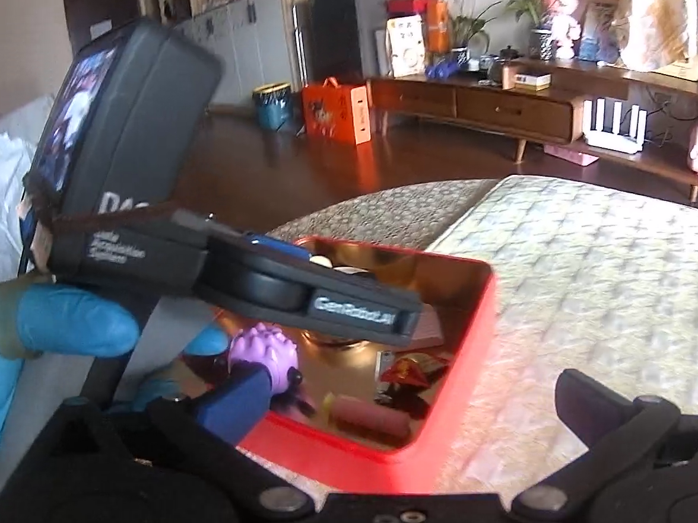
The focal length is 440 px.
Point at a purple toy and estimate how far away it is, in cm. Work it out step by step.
Location: (263, 344)
Edges: (235, 335), (302, 377)
Apparent size = sqrt((302 - 235)^2 + (377 - 335)^2) = 79 px
Real size: about 5.6 cm
Distance = focal length * real size / apparent size = 440 * 5.6 / 79 = 31.2 cm
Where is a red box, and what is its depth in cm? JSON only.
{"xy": [458, 285], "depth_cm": 35.5}
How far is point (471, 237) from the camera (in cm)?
48.8
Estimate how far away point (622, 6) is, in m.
1.374
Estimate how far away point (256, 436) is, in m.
0.249
